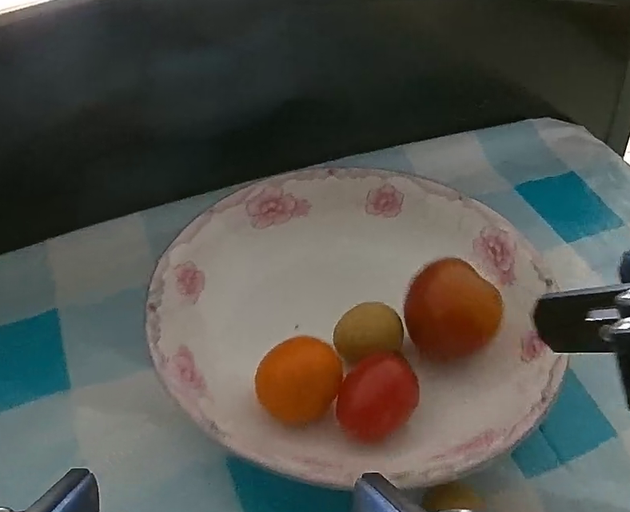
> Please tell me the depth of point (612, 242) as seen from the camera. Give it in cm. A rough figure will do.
Point (612, 242) sits about 33 centimetres away.
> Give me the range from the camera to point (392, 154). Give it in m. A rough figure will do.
That's 0.38 metres.
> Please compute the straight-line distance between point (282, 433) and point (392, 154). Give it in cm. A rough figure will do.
The distance is about 21 centimetres.
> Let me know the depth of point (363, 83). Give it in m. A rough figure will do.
Roughly 0.34 metres.
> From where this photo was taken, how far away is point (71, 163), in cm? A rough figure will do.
I'd say 30 centimetres.
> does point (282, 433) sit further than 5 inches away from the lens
Yep
